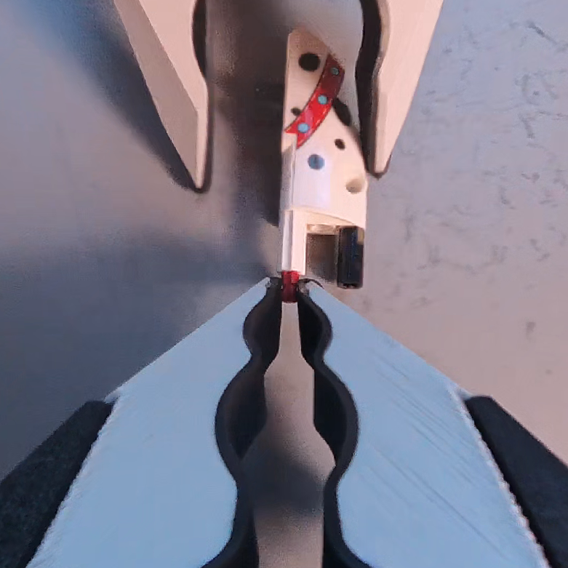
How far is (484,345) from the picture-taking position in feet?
0.553

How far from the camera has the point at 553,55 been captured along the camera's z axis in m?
0.206

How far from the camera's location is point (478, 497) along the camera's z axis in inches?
2.97

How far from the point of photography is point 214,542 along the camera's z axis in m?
0.069

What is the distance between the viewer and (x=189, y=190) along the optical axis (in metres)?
0.167

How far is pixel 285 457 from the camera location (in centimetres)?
14.8
